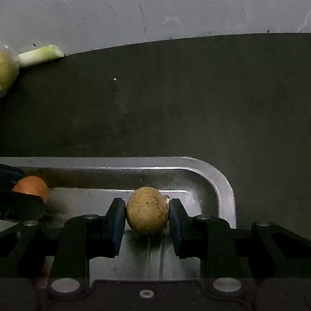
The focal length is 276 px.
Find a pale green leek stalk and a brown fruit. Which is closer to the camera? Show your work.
Pale green leek stalk: pixel (42, 54), depth ≈ 34.7 cm
Brown fruit: pixel (147, 209), depth ≈ 13.9 cm
Comparison: 13.9 < 34.7
Answer: brown fruit
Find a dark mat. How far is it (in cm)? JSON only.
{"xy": [217, 106], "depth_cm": 24.3}
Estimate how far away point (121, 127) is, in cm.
24.8
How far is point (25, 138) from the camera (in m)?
0.265
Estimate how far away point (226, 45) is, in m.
0.302
